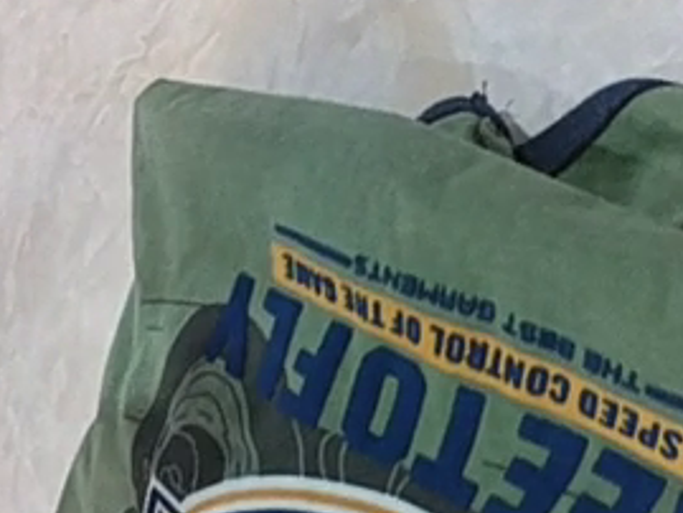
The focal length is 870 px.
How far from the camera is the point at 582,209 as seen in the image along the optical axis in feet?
0.56

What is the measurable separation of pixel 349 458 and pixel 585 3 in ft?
0.45

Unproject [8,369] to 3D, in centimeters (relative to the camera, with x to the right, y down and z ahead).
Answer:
(-16.9, 5.2, 41.7)

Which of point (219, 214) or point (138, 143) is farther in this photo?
point (138, 143)

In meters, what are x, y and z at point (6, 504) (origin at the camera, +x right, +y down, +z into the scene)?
(-0.170, 0.117, 0.399)

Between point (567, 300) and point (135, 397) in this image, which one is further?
point (135, 397)

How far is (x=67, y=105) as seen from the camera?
0.43 m

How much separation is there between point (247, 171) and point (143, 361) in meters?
0.08

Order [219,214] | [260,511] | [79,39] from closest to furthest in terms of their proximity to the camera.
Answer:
[260,511] < [219,214] < [79,39]

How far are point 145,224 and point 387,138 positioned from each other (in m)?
0.10

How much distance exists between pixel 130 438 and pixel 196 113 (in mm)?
100

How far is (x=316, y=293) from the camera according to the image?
21.8 cm

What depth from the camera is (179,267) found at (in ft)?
0.85

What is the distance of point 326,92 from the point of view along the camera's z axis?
29.0 centimetres

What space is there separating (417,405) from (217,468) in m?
0.07

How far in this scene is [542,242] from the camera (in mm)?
173

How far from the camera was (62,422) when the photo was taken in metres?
0.37

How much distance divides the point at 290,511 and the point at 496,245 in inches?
3.40

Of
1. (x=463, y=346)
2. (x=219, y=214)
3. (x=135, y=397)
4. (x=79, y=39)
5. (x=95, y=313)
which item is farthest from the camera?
(x=79, y=39)

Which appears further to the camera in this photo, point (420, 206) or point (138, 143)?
point (138, 143)

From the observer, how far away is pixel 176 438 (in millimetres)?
244

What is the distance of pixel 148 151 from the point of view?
0.871ft

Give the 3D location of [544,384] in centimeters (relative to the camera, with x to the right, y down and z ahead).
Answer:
(4.2, 2.7, 17.6)
